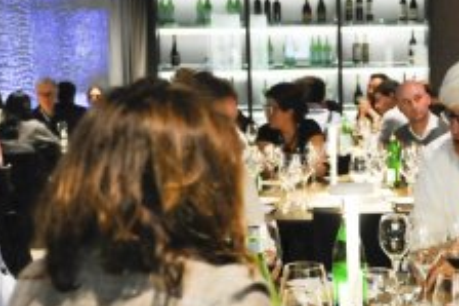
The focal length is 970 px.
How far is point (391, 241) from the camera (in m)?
3.066
